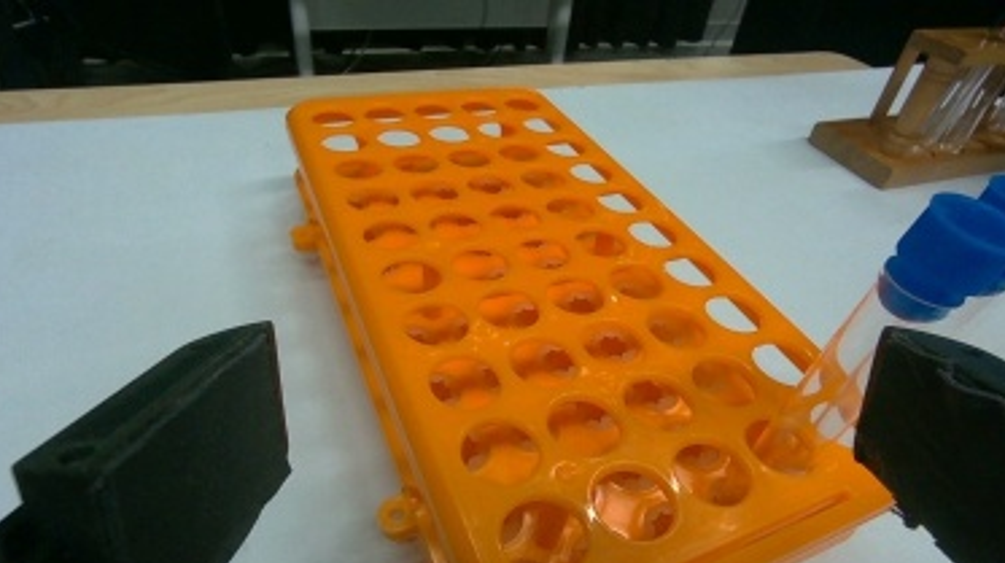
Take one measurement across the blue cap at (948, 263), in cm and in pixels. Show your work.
Physical size ≈ 1.6 cm
Edges: (909, 232), (985, 292)
Size in pixels = √((985 - 909)² + (292 - 232)²) = 97 px
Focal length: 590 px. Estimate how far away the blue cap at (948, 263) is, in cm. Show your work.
Depth = focal length · physical size / size in pixels = 590 · 1.6 / 97 = 9.7 cm
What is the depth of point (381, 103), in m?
0.267
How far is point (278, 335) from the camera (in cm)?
22.0
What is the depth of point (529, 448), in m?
0.141
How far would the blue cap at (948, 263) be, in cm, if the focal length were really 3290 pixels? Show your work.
Depth = focal length · physical size / size in pixels = 3290 · 1.6 / 97 = 54.3 cm
